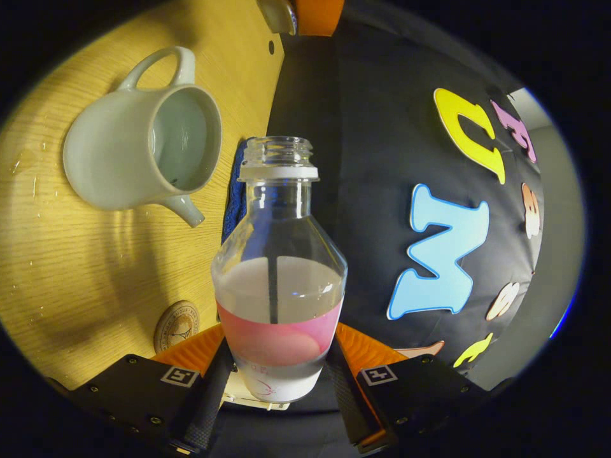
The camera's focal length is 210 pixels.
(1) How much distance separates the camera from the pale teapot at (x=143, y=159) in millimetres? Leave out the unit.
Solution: 56
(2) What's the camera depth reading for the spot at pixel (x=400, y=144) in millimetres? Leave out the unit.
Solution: 394
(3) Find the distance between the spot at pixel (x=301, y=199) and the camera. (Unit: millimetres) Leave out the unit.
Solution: 82
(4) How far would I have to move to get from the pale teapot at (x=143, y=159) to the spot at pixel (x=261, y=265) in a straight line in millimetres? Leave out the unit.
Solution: 68
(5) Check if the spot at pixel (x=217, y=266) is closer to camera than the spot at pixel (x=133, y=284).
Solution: yes
